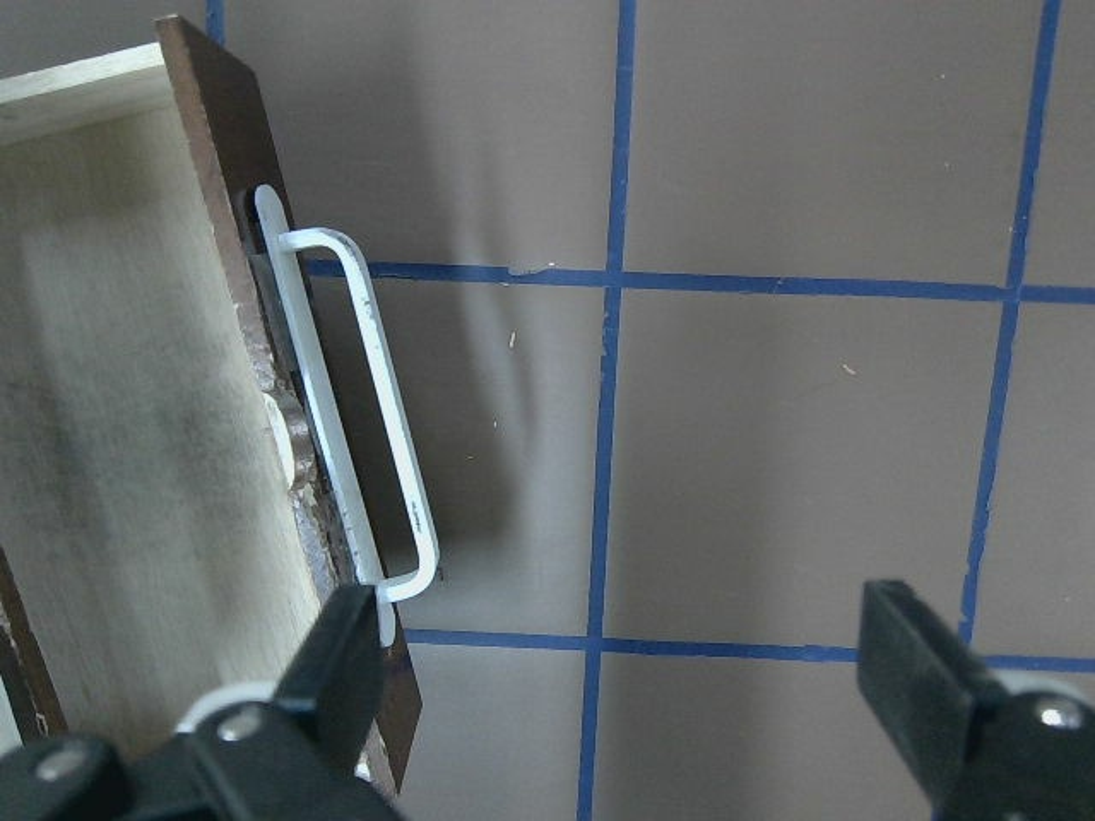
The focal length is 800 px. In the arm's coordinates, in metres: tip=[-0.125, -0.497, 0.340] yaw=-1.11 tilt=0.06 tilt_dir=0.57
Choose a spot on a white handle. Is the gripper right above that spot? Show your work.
White handle: pixel (283, 243)
Where the gripper would land: (596, 389)
Gap right in the picture: about -0.129 m
Gap up in the picture: about 0.081 m
Picture right, in the arm's axes = (cos(yaw), sin(yaw)) = (cos(-1.11), sin(-1.11)) = (0.445, -0.896)
Picture up, in the arm's axes = (-sin(yaw), cos(yaw)) = (0.896, 0.445)
Move = gap right * picture right + gap up * picture up = -0.129 * (0.445, -0.896) + 0.081 * (0.896, 0.445) = (0.015, 0.152) m
Goal = tip + move = (-0.125, -0.497) + (0.015, 0.152) = (-0.110, -0.345) m
Length of the move = sqrt(0.015^2 + 0.152^2) = 0.153 m
Lined up (within 0.02 m)? 0.153 >= 0.02, so no
